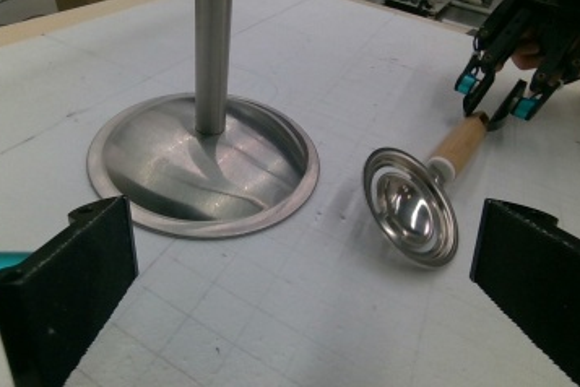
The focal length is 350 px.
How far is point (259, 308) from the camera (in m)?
0.160
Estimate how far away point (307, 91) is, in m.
0.318
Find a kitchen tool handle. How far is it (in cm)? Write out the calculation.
Pixel: (450, 156)
Edges: (448, 133), (472, 153)
Size in pixels = √((472 − 448)² + (153 − 133)²) = 31 px
Physical size ≈ 2.2 cm
Distance from the camera = focal length × physical size / size in pixels = 350 × 2.2 / 31 = 24.8 cm
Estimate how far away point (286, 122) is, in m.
0.269
